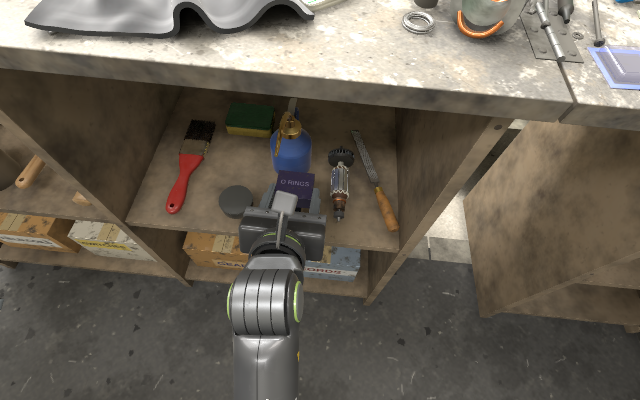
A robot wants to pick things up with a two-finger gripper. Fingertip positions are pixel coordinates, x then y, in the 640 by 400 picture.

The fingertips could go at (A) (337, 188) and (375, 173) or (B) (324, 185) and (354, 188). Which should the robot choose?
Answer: B

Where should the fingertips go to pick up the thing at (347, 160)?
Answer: [[325, 188], [353, 190]]

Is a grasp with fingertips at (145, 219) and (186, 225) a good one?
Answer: No

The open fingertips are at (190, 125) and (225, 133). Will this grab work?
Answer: No

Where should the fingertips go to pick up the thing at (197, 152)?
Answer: [[169, 162], [215, 162]]

